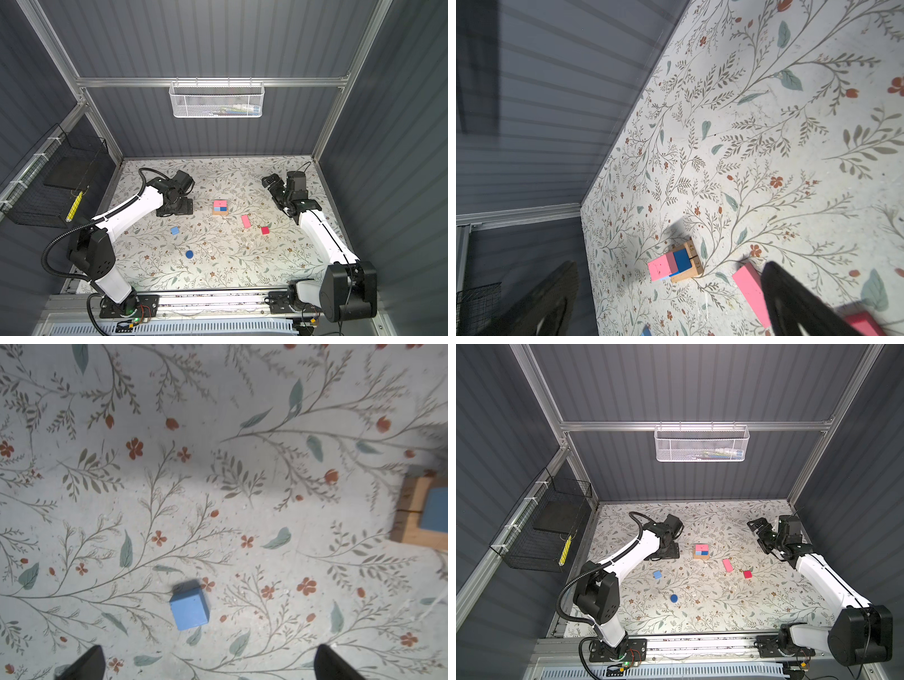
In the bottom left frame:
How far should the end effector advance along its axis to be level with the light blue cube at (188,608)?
88mm.
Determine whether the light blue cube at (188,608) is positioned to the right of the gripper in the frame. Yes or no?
No.
